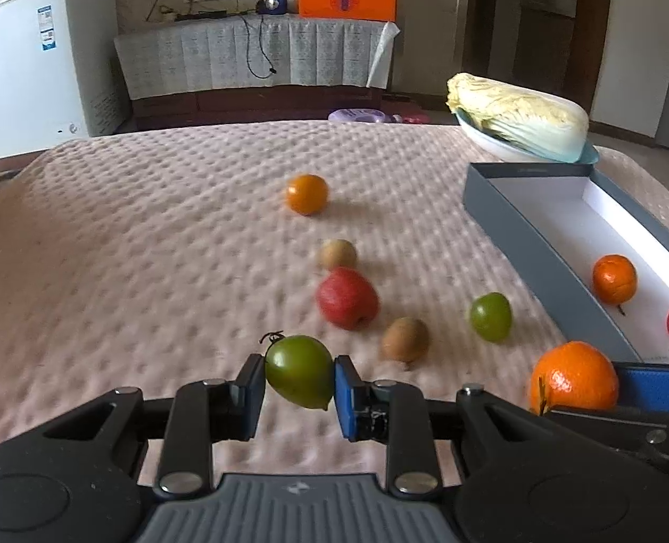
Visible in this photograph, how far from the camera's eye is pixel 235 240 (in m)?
0.294

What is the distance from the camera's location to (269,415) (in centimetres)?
18.7

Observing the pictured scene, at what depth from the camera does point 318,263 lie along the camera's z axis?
27.9 centimetres

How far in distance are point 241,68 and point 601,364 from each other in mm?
1722

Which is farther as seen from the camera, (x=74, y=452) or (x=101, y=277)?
(x=101, y=277)

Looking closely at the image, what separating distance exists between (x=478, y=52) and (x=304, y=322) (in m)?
3.454

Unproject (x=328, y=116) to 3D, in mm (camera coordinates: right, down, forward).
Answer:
(-20, -695, 1690)

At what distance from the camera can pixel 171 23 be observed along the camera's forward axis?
1.487m

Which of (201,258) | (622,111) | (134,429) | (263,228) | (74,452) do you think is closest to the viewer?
(74,452)

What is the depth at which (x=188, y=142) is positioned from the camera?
1.429ft

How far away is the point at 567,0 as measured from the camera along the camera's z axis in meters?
1.999

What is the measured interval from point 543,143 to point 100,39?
1.844m

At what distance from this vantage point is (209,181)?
1.191 ft

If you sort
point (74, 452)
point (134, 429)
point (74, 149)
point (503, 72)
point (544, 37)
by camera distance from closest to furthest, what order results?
point (74, 452) < point (134, 429) < point (74, 149) < point (544, 37) < point (503, 72)

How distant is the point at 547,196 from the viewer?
356mm

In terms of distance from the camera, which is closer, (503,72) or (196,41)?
(196,41)

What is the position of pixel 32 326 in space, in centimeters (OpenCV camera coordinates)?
(-20.2, 3.7, 21.0)

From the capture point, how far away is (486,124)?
1.551 feet

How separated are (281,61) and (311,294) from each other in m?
1.553

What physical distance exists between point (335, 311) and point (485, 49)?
11.446 ft

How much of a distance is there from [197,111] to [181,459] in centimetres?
182.7

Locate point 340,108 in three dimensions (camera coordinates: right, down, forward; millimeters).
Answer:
(38, -724, 1672)

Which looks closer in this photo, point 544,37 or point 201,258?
point 201,258
